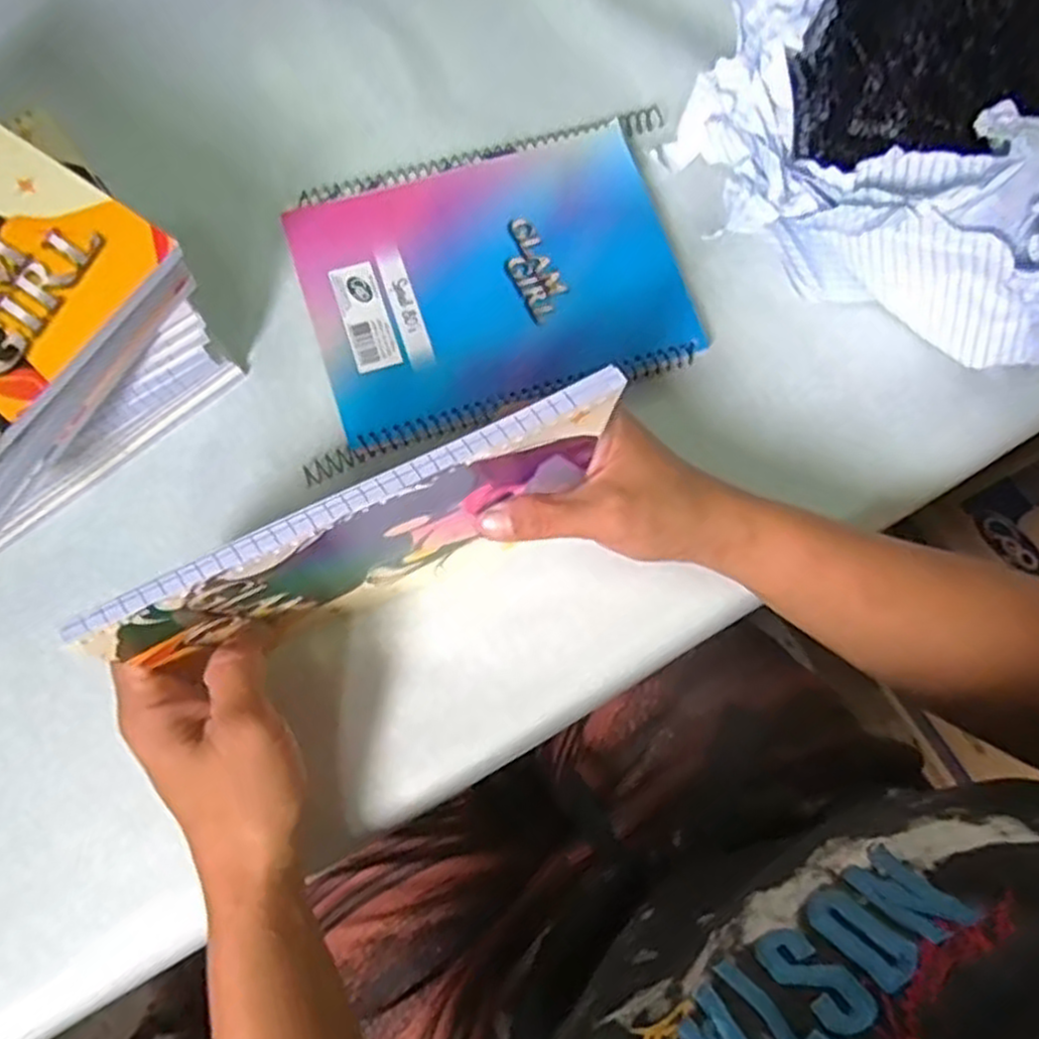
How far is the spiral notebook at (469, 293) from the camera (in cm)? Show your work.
Opposite edges: (317, 343), (668, 234)
True span ≈ 19.9 cm
Span in pixels = √((668 − 317)² + (343 − 234)²) = 368 px
Focal length ≈ 780 px
Distance from the camera = focal length × true span / span in pixels = 780 × 19.9 / 368 = 42.2 cm
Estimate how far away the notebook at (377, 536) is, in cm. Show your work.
Opposite edges: (69, 642), (627, 386)
True span ≈ 24.4 cm
Span in pixels = √((627 − 69)² + (642 − 386)²) = 614 px
Distance from the camera = focal length × true span / span in pixels = 780 × 24.4 / 614 = 31.0 cm
